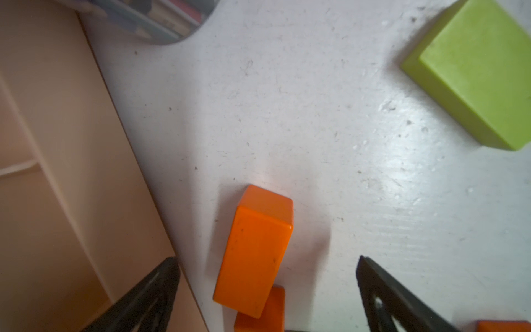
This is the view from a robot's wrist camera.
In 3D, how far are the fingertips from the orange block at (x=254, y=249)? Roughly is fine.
It measures 1 centimeter.
